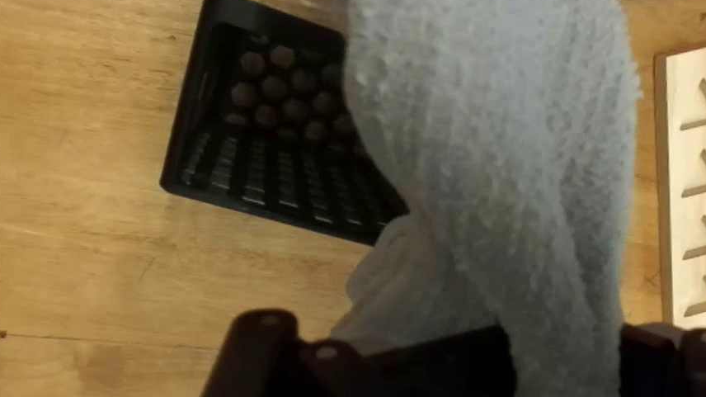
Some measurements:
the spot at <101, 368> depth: 40.0 centimeters.
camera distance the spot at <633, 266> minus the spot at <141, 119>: 7.3 centimeters.
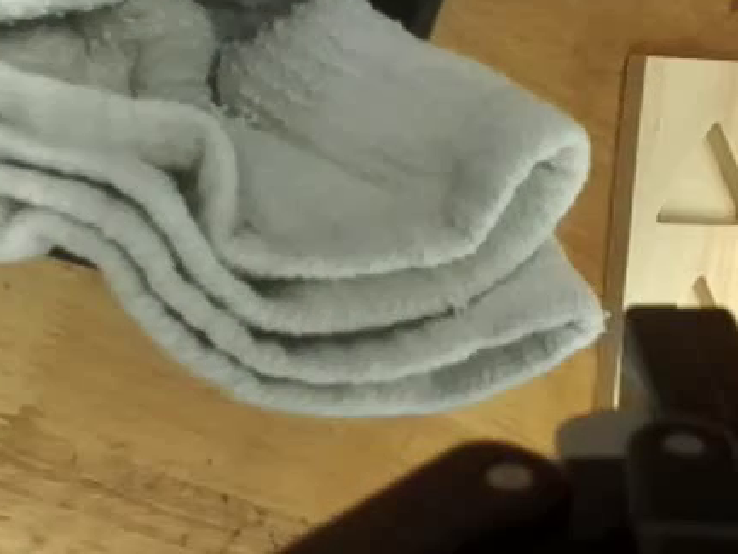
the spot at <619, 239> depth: 38.4 centimeters.
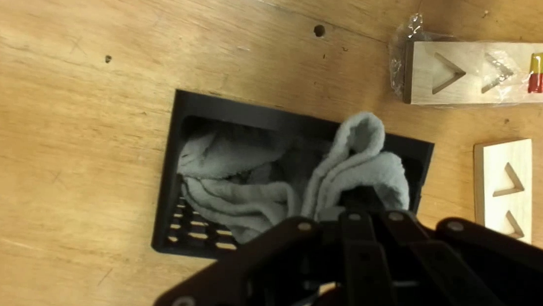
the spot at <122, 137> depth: 29.2 centimeters.
